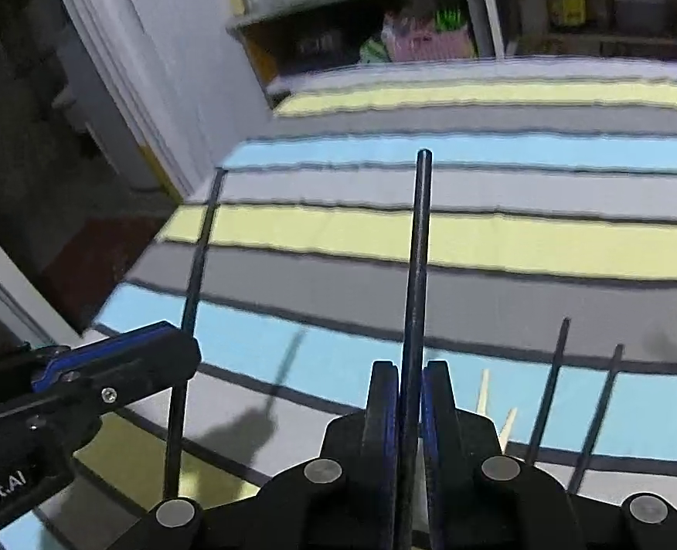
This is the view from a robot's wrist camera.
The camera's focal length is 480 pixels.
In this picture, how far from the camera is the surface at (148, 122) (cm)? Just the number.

122.9

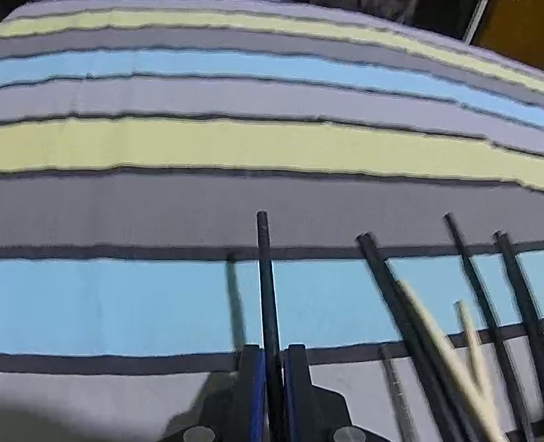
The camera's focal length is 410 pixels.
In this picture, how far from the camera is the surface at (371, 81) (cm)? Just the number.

31.7

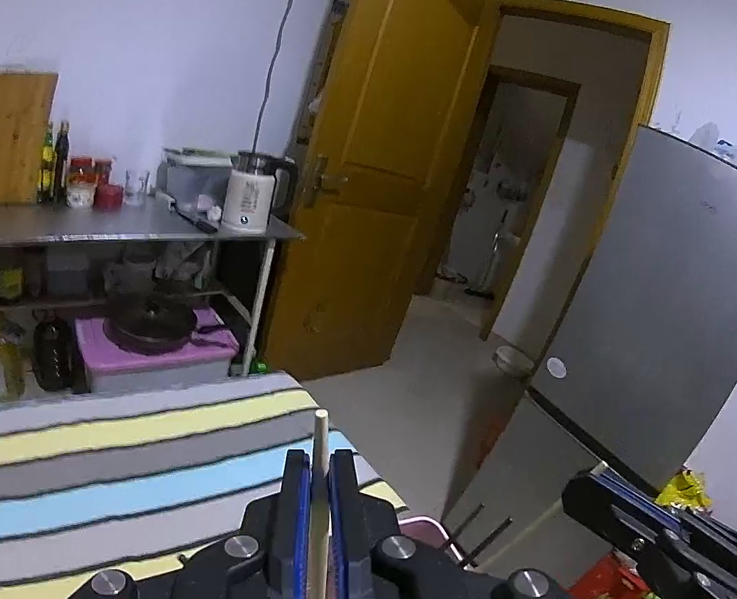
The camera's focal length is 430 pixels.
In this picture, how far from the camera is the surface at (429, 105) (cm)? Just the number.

164.4

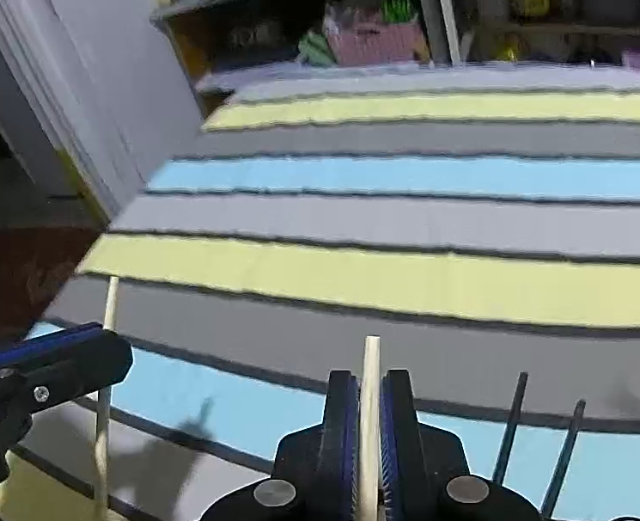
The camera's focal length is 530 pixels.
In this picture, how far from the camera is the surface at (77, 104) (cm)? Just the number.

116.5

